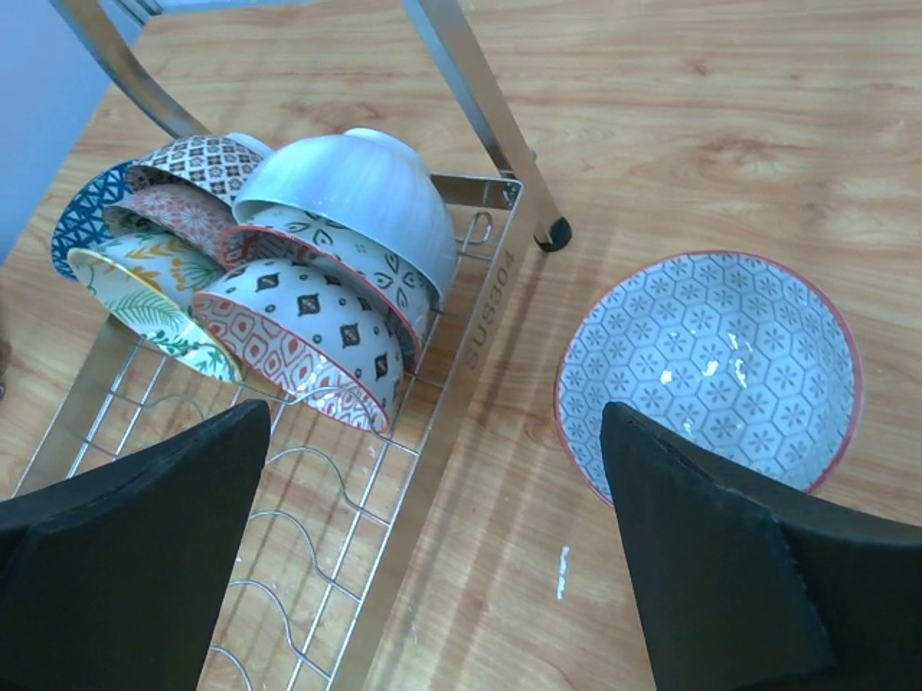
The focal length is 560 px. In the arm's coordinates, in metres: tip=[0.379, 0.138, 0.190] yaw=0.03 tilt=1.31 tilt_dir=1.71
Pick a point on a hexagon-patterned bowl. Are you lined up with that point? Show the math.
Hexagon-patterned bowl: pixel (722, 344)
Spot straight below the gripper: (574, 504)
Gap right in the image ≈ 0.083 m
Gap up in the image ≈ 0.064 m
Image right, in the arm's axes = (cos(yaw), sin(yaw)) = (cos(0.03), sin(0.03)) = (1.000, 0.030)
Image up, in the arm's axes = (-sin(yaw), cos(yaw)) = (-0.030, 1.000)
Move = gap right × image right + gap up × image up = 0.083 × (1.000, 0.030) + 0.064 × (-0.030, 1.000) = (0.081, 0.066) m
Target = tip + move = (0.379, 0.138) + (0.081, 0.066) = (0.460, 0.204) m
Distance to move = √(0.081² + 0.066²) = 0.104 m
Lined up (within 0.02 m)? 0.104 ≥ 0.02, so no
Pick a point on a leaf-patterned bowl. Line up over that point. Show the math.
Leaf-patterned bowl: pixel (146, 308)
Spot straight below the gripper: (574, 504)
Gap right in the image ≈ -0.269 m
Gap up in the image ≈ 0.135 m
Image right, in the arm's axes = (cos(yaw), sin(yaw)) = (cos(0.03), sin(0.03)) = (1.000, 0.030)
Image up, in the arm's axes = (-sin(yaw), cos(yaw)) = (-0.030, 1.000)
Move = gap right × image right + gap up × image up = -0.269 × (1.000, 0.030) + 0.135 × (-0.030, 1.000) = (-0.273, 0.127) m
Target = tip + move = (0.379, 0.138) + (-0.273, 0.127) = (0.106, 0.265) m
Distance to move = √((-0.273)² + 0.127²) = 0.301 m
Lined up before moving (within 0.02 m)? 0.301 ≥ 0.02, so no
